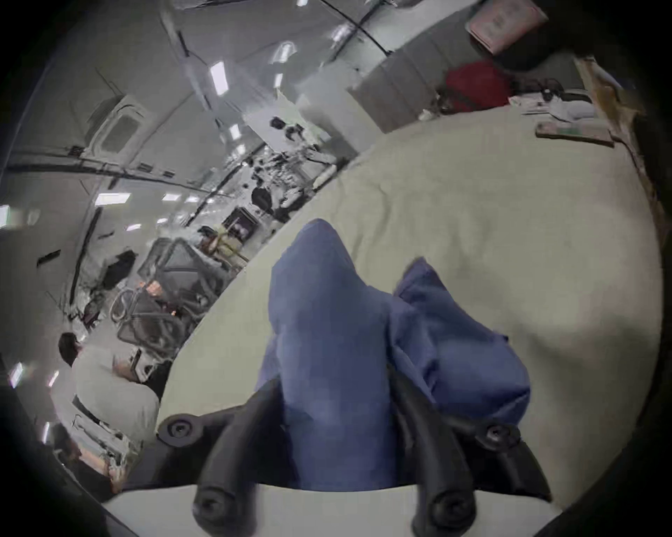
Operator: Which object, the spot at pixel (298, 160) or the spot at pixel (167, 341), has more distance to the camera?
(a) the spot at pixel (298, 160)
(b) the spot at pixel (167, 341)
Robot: a
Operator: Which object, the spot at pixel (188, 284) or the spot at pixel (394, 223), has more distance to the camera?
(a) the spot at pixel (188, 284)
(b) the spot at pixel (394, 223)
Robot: a
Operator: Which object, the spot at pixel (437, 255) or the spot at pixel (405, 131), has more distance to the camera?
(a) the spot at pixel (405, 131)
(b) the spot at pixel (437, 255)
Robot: a
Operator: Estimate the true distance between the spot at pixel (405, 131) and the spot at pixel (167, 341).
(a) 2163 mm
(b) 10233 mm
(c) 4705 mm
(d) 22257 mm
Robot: a
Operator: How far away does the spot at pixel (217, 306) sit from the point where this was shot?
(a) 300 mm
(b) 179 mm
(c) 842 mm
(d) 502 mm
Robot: c
